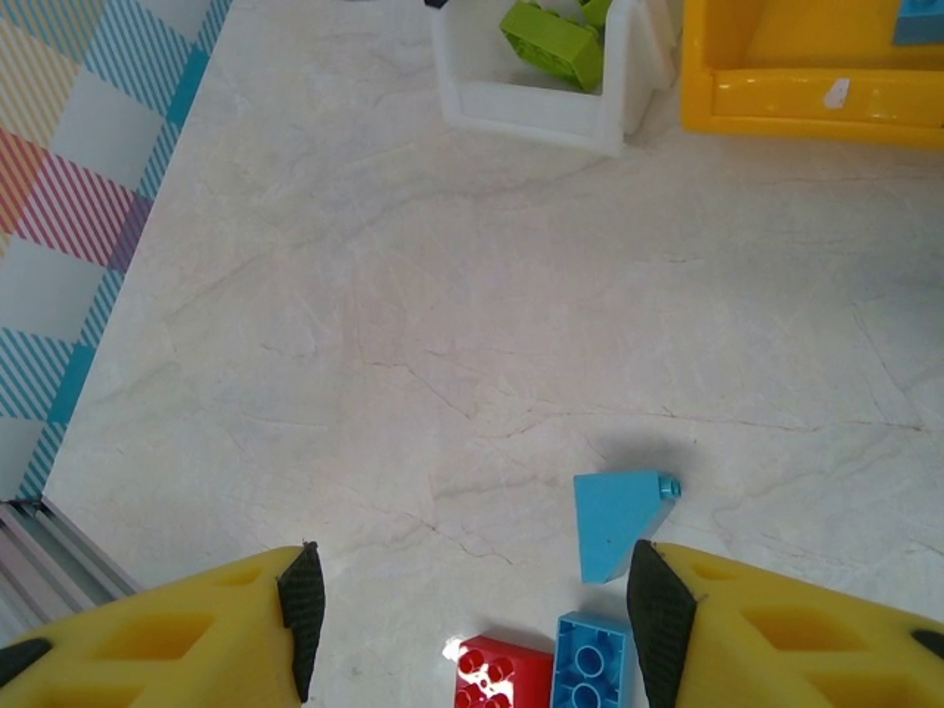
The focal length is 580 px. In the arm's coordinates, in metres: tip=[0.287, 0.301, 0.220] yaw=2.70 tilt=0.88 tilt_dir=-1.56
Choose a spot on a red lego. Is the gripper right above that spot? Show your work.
Red lego: at (499, 674)
Where the gripper would land: (685, 547)
Error right in the picture ≈ -0.089 m
Error up in the picture ≈ -0.058 m
Picture right, in the arm's axes = (cos(yaw), sin(yaw)) = (cos(2.70), sin(2.70)) = (-0.904, 0.427)
Picture up, in the arm's axes = (-sin(yaw), cos(yaw)) = (-0.427, -0.904)
Move = error right × picture right + error up × picture up = -0.089 × (-0.904, 0.427) + (-0.058) × (-0.427, -0.904) = (0.105, 0.014) m
Goal = tip + move = (0.287, 0.301) + (0.105, 0.014) = (0.392, 0.315) m
Length of the move = √(0.105² + 0.014²) = 0.106 m
Lined up (within 0.02 m)? 0.106 ≥ 0.02, so no
